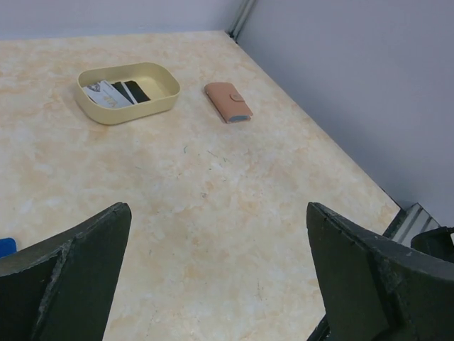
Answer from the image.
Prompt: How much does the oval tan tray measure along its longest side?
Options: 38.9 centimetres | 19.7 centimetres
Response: 19.7 centimetres

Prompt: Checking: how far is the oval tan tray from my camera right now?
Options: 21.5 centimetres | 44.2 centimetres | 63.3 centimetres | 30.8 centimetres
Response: 63.3 centimetres

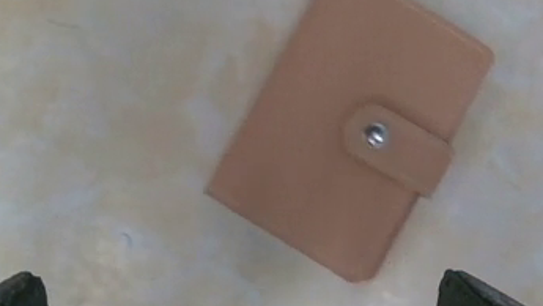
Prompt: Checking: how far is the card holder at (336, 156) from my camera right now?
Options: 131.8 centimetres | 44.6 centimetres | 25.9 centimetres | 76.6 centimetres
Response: 25.9 centimetres

